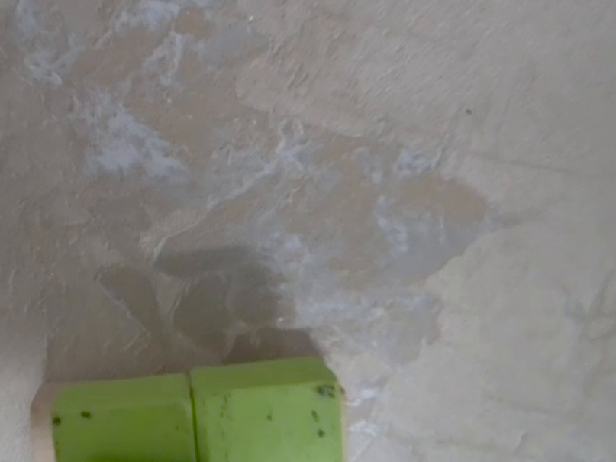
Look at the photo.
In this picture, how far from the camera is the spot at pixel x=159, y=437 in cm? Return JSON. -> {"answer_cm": 10.1}
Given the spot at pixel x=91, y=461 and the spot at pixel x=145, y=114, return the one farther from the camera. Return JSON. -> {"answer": "spot at pixel x=145, y=114"}
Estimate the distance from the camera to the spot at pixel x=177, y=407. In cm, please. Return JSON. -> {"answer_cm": 10.2}
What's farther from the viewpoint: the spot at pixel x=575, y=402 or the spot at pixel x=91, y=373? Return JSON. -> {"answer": "spot at pixel x=575, y=402"}
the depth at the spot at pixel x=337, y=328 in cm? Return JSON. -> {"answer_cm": 14.1}
